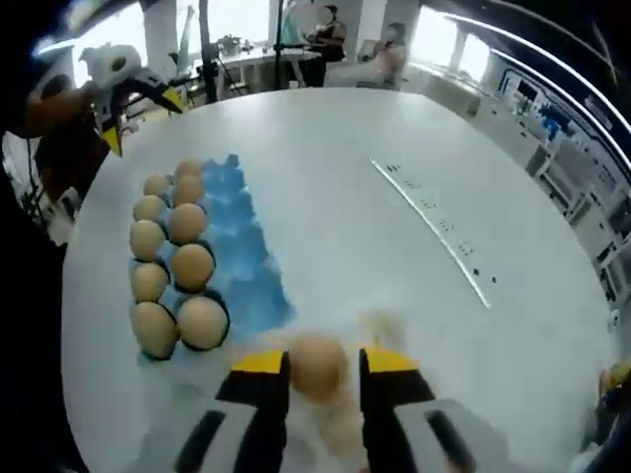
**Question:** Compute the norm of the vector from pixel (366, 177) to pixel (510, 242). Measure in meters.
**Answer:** It comes to 0.261 m.

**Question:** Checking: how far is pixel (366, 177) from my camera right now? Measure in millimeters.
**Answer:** The camera is 303 mm from pixel (366, 177).

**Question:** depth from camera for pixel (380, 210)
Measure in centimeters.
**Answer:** Estimated at 26.1 cm.

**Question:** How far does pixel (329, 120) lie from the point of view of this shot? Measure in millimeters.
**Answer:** Its depth is about 428 mm.

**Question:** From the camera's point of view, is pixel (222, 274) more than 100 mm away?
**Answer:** yes

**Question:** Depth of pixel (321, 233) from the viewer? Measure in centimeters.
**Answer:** Roughly 23.2 cm from the viewpoint.

